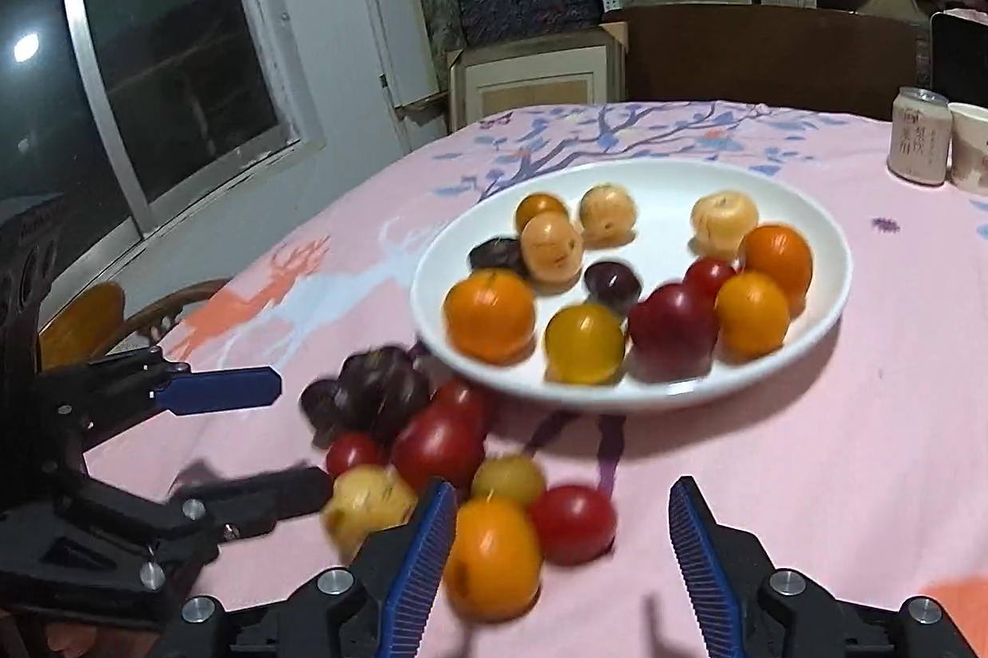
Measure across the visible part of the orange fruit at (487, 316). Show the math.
Physical span ~ 4.5 cm
Edges: (443, 316), (535, 316)
Apparent span = 535 - 443 = 92 px
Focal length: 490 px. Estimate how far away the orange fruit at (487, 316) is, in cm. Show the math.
Distance = focal length * physical span / apparent span = 490 * 4.5 / 92 = 24.0 cm
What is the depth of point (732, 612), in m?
0.07
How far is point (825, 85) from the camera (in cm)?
100.6
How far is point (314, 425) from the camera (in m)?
0.22
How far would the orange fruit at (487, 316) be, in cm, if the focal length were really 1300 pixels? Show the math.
Distance = focal length * physical span / apparent span = 1300 * 4.5 / 92 = 63.6 cm
